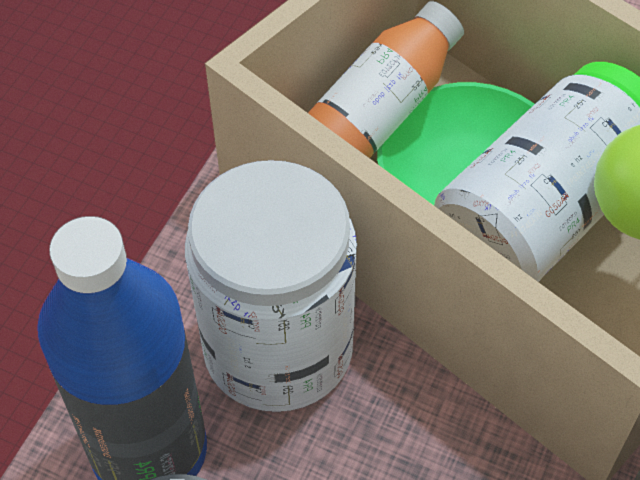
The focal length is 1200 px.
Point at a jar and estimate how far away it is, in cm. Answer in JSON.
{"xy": [273, 283], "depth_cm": 58.0}
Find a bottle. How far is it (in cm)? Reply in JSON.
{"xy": [120, 358], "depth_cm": 53.1}
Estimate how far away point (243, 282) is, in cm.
58.0
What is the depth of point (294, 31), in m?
0.699
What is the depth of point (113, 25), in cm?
194.6
